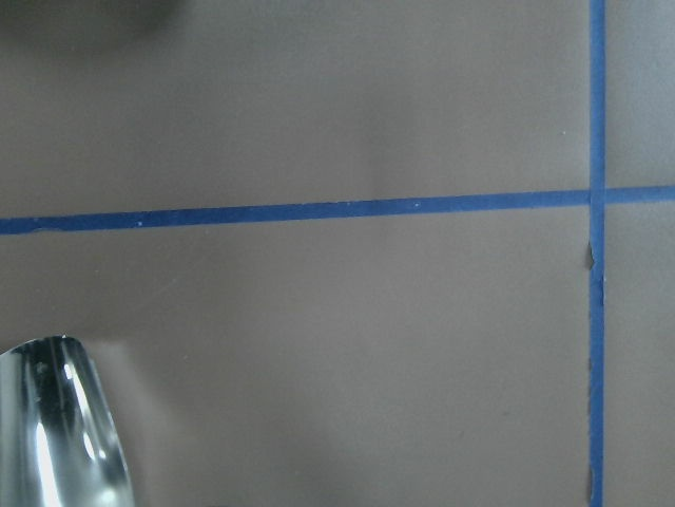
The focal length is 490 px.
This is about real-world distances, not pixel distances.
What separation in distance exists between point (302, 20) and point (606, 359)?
0.964ft

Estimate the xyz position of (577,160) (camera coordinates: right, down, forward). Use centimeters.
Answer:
(15.3, -5.9, 31.3)

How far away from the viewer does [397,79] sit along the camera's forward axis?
30.1 cm

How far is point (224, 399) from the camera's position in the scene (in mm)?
310

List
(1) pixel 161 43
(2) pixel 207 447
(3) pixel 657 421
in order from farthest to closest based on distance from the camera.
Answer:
(3) pixel 657 421, (2) pixel 207 447, (1) pixel 161 43

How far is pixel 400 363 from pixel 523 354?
0.082m

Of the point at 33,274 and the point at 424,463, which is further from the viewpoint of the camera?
the point at 424,463

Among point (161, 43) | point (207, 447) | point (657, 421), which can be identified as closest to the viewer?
point (161, 43)

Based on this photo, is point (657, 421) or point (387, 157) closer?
point (387, 157)

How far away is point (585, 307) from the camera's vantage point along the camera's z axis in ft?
1.057

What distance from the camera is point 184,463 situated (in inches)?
12.24

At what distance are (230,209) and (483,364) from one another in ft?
0.627

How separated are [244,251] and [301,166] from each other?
0.064 meters

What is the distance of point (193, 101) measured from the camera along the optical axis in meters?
0.293

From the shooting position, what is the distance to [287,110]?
298 mm

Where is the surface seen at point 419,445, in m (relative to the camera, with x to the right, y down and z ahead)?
(0.053, 0.127, 0.322)

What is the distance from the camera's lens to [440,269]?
31.3cm

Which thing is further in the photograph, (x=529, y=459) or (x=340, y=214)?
(x=529, y=459)

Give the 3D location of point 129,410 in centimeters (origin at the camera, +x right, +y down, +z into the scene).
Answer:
(-13.1, 9.9, 30.5)

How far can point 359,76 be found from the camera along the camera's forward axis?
299mm

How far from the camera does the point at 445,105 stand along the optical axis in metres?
0.304

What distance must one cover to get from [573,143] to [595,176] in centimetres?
2.7

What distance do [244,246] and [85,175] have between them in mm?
103
